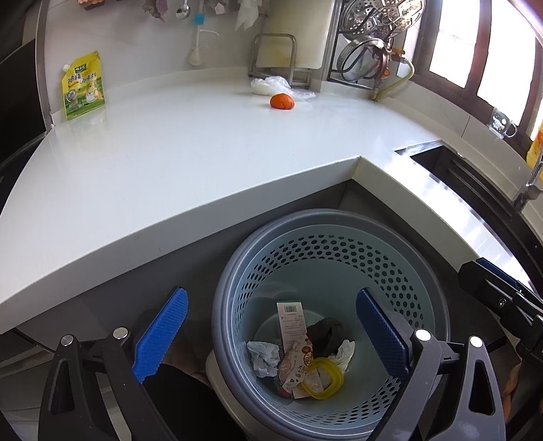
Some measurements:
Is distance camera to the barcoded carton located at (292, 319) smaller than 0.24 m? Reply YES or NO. NO
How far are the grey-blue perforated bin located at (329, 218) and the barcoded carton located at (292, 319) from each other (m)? About 0.206 m, straight-line.
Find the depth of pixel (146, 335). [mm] Around 65 mm.
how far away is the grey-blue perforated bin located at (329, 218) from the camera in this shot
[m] I'd say 0.267 m.
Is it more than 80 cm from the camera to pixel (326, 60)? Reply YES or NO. NO
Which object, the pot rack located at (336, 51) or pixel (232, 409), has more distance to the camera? That's the pot rack located at (336, 51).
